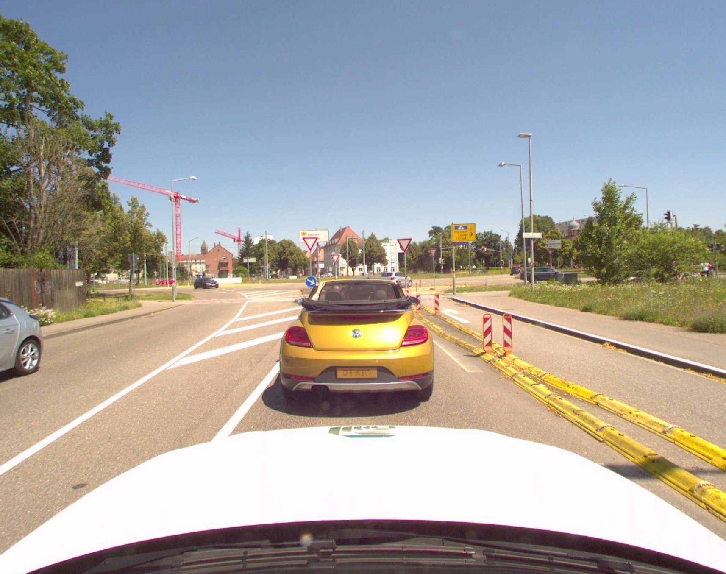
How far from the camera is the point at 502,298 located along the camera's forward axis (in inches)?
768

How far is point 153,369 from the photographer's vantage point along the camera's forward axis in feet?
22.9

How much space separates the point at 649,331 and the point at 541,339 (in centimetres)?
219

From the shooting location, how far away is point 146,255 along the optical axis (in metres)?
36.8

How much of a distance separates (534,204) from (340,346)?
19179mm

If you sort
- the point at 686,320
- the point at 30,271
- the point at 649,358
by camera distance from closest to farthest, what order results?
the point at 649,358, the point at 686,320, the point at 30,271

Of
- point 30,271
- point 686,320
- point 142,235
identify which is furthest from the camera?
point 142,235

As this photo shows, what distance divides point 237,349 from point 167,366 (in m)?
1.60

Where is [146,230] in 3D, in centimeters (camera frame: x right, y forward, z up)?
(-1975, 3687, 508)

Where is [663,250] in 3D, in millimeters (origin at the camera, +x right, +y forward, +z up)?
(16748, 23135, 2020)

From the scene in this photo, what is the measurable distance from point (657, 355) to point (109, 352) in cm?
1069

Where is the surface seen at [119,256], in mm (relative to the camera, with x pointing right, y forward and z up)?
(-21050, 35100, 2649)

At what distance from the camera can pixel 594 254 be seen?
78.1 feet

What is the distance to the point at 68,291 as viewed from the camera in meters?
17.1

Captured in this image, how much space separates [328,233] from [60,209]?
13672 millimetres

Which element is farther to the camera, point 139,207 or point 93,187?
point 139,207

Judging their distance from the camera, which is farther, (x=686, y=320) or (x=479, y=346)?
(x=686, y=320)

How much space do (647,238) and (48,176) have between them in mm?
29673

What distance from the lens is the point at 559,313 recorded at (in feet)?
42.3

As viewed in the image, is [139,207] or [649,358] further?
[139,207]

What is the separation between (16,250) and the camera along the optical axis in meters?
16.5

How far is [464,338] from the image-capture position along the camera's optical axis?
9.46m

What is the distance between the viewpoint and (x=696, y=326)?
28.9 feet
